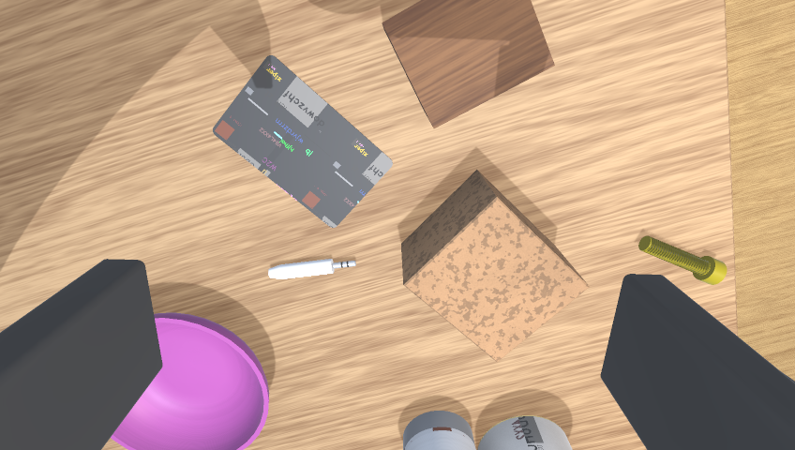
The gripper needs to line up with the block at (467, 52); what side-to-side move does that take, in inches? right by 1.2in
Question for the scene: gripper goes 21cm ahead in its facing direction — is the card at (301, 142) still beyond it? no
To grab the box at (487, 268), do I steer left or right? right
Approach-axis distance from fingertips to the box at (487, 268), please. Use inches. 4.6in
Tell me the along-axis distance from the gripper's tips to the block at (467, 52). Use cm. 10.6cm
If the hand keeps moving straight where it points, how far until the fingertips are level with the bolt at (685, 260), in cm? 15.9cm
